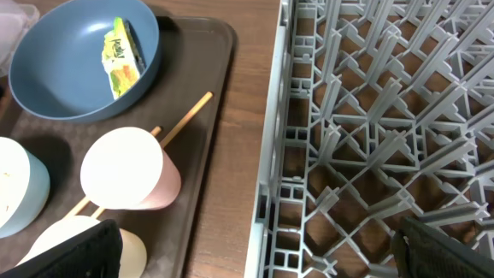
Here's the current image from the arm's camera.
<question>Would the bowl seen at 60,85 be on the right or left hand side of a person facing the camera head-on?</question>
<answer>right</answer>
<question>Which way should the gripper drift, right or left, to steer clear of the bowl seen at 60,85?</question>
<answer>right</answer>
